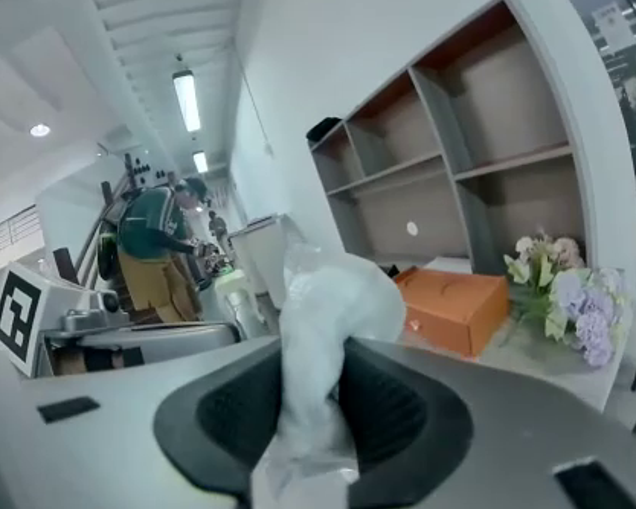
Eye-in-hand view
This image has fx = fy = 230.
Seen from the camera, of the white tissue at pixel (331, 296) and pixel (450, 227) the further one is pixel (450, 227).
In camera coordinates, pixel (424, 34) has a depth of 40.1 centimeters.
The estimated depth of pixel (520, 278) from the camera is 39.1 centimeters.
The 3D distance between the white tissue at pixel (331, 296) and pixel (520, 278) comes to 50.4 centimeters.
The range from the camera to pixel (429, 66) is 40.4 centimeters.
Between pixel (525, 221) and pixel (264, 302), the more distant from the lens is pixel (264, 302).
Pixel (409, 70) lies at roughly 39.8 centimeters from the camera.
distance from pixel (409, 70) to pixel (264, 302) is roughly 219.3 centimeters
